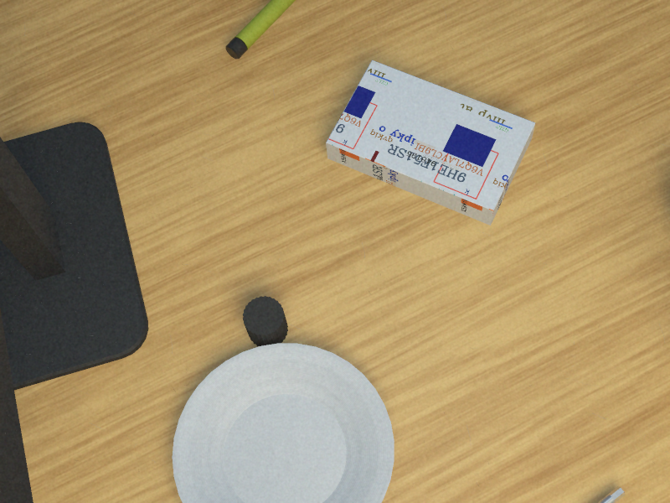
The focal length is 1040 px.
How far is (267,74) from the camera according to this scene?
0.920 metres

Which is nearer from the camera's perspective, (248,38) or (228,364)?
(228,364)

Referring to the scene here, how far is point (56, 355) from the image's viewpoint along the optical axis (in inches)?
32.12

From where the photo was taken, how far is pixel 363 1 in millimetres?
946

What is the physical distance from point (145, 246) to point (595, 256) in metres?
0.366

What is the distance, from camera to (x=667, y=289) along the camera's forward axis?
820 mm

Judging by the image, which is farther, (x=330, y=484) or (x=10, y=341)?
(x=10, y=341)

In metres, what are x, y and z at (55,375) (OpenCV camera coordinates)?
(-0.217, 0.096, 0.812)

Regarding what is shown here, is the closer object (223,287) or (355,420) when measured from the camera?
(355,420)

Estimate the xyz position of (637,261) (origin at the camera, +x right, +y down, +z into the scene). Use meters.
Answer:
(0.241, 0.008, 0.831)

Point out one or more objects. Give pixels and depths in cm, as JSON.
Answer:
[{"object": "plate", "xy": [284, 432], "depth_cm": 78.8}, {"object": "box", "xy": [430, 141], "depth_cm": 85.2}]

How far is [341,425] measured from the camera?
0.787 m

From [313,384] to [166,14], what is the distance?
0.379 meters

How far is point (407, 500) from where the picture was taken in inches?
30.18

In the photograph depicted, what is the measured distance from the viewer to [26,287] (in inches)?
33.08

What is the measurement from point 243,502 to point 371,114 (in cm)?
32.8

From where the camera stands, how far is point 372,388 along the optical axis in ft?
2.564

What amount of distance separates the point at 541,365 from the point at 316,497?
199 millimetres
